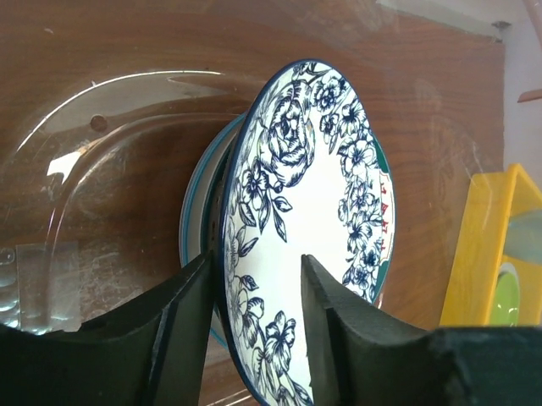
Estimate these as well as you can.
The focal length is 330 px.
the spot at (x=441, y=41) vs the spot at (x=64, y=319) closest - The spot at (x=64, y=319).
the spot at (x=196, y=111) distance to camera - 229 mm.
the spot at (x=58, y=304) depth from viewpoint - 186 mm.
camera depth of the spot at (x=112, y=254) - 202 mm.
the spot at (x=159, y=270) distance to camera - 221 mm.
